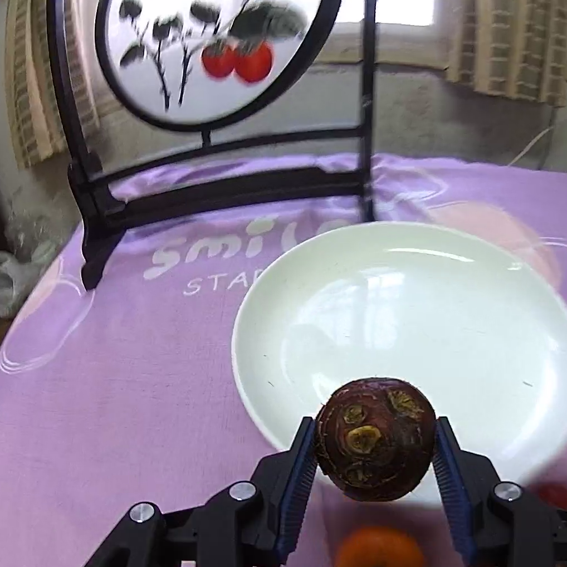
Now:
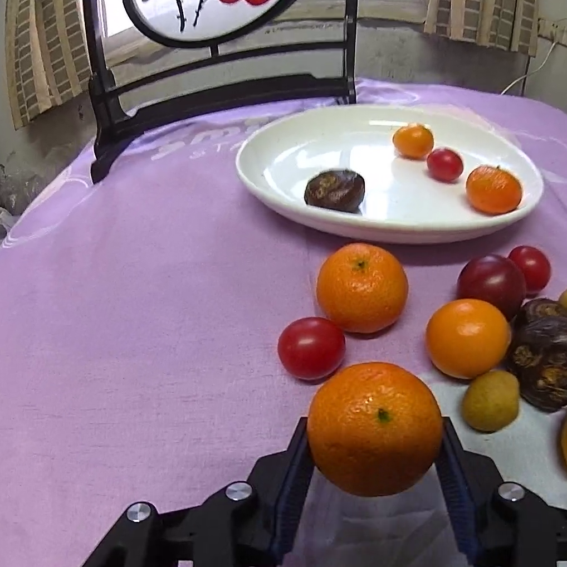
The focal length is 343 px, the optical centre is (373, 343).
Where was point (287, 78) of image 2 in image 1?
[294, 173]
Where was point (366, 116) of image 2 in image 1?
[386, 240]
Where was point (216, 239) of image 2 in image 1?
[222, 450]
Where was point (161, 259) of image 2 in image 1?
[167, 466]
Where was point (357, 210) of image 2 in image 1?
hidden
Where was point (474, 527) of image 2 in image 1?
on the gripper
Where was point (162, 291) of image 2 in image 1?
hidden
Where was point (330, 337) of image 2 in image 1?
out of view
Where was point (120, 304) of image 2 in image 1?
hidden
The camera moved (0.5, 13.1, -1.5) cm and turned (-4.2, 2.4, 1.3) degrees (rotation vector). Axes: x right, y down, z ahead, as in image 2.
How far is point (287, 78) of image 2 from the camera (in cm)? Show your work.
In image 1: (294, 173)
Lens distortion: too large to triangulate
Estimated depth: about 33.5 cm
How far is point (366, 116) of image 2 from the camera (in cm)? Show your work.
In image 1: (386, 240)
Lens distortion: too large to triangulate
Estimated depth: about 31.8 cm
